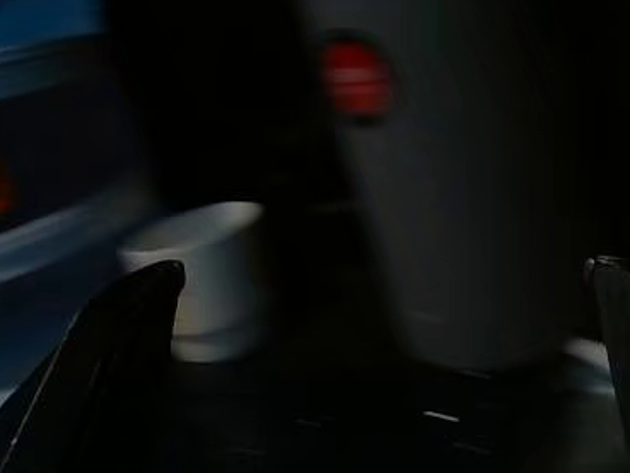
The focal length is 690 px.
| the grey tumbler located at column 473, row 122 camera depth | 11.7 inches |
| depth of the white cup located at column 207, row 275 | 16.7 inches |
| closer to viewer the spot at pixel column 441, row 171 vs the spot at pixel column 84, row 398 | the spot at pixel column 84, row 398 |
| point-to-point distance the spot at pixel column 29, row 243–the white cup located at column 207, row 275 | 4.3 inches |
| the spot at pixel column 530, row 366 distance from the grey tumbler located at column 473, row 122 | 5.3 inches |
| the spot at pixel column 29, row 243 depth value | 16.6 inches |
